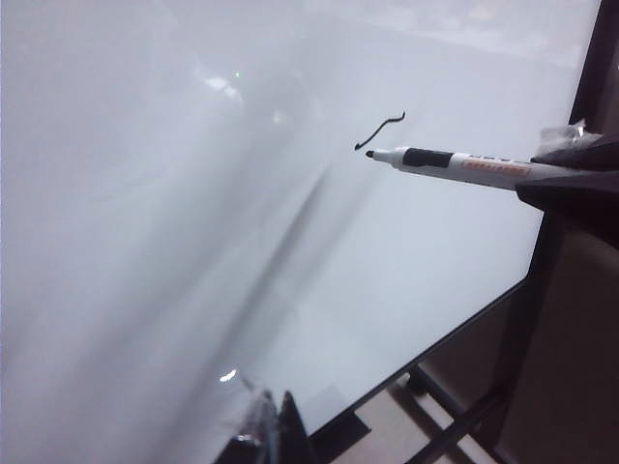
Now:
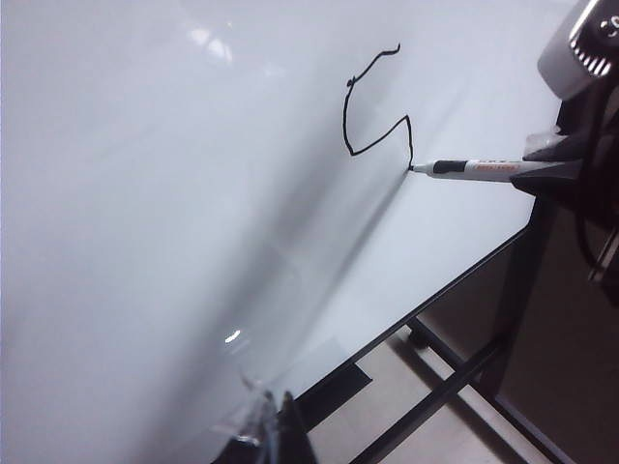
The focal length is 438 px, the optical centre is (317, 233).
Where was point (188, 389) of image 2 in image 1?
[189, 433]
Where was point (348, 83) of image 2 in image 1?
[356, 146]
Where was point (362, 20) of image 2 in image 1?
[370, 92]
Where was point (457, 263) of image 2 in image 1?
[457, 312]
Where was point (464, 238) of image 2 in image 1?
[464, 287]
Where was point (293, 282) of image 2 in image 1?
[297, 329]
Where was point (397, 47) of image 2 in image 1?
[402, 115]
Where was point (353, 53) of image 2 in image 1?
[362, 120]
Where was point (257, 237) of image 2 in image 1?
[265, 285]
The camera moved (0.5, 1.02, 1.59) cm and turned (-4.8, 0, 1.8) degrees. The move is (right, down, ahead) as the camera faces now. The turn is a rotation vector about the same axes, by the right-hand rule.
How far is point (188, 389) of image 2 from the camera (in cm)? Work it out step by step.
Match in image 1: (189, 433)
Lens distortion: small
Without the rotation = (189, 433) rotated by (4.8, 0, -1.8) degrees = (199, 394)
Parallax in x = 199 - 188 = 11 px
Pixels from centre = 199 - 317 = -118 px
Depth = (focal length * move right - pixels from centre * move ahead) / parallax = (438 * 0.5 - (-118) * 1.59) / 11 = (219 - (-187.62)) / 11 = 406.62 / 11 = 37.0 cm
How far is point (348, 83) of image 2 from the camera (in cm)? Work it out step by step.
Match in image 1: (356, 146)
Lens distortion: small
Without the rotation = (356, 146) rotated by (4.8, 0, -1.8) degrees = (353, 106)
Parallax in y = 106 - 83 = 23 px
Pixels from centre = 106 - 233 = -127 px
Depth = (focal length * move down - pixels from centre * move ahead) / parallax = (438 * 1.02 - (-127) * 1.59) / 23 = (446.76 - (-201.93)) / 23 = 648.69 / 23 = 28.2 cm
